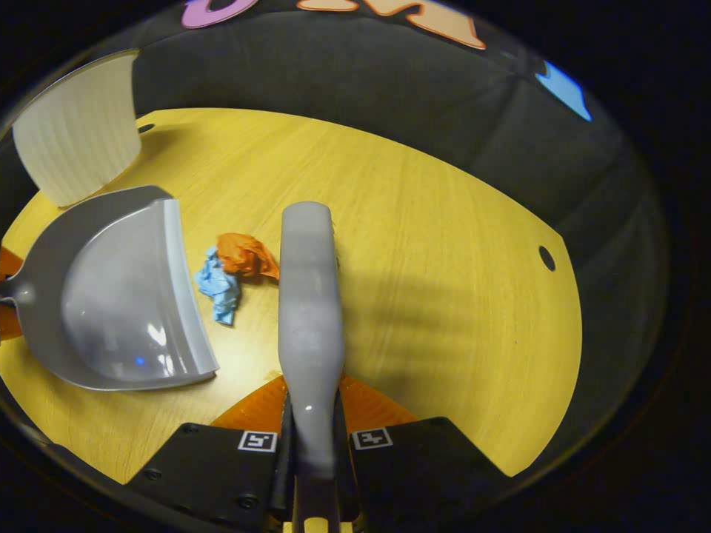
Input: Tell me if the orange scrap at pixel column 244, row 255 is nearer to the camera than 20 centimetres.
Output: yes
Input: Find the distance between the blue scrap at pixel column 218, row 286 and the camera. Report lengths in centimeters. Answer in a sentence.
Output: From where the picture was taken, the blue scrap at pixel column 218, row 286 is about 14.6 centimetres away.
Input: I'd like to know which is nearer the camera: the spot at column 286, row 317 or the spot at column 192, row 283. Answer in a sentence.
Output: Of the two, the spot at column 286, row 317 and the spot at column 192, row 283, the one nearest the camera is the spot at column 286, row 317.
Input: Do you think the spot at column 315, row 363 or the spot at column 290, row 130 is closer to the camera? Answer in a sentence.
Output: Between the spot at column 290, row 130 and the spot at column 315, row 363, the nearer to the camera turns out to be the spot at column 315, row 363.
Input: Which is closer: the spot at column 333, row 181, the spot at column 194, row 297? Answer in a sentence.
Output: Of the spot at column 333, row 181 and the spot at column 194, row 297, the lower depth value goes to the spot at column 194, row 297.
Input: How far would I have to move to get from the orange scrap at pixel column 244, row 255 to the blue scrap at pixel column 218, row 286 in a straight line? Report lengths in centimeters. Answer in a sentence.
Output: Going straight from the orange scrap at pixel column 244, row 255 to the blue scrap at pixel column 218, row 286 covers 3.2 centimetres.
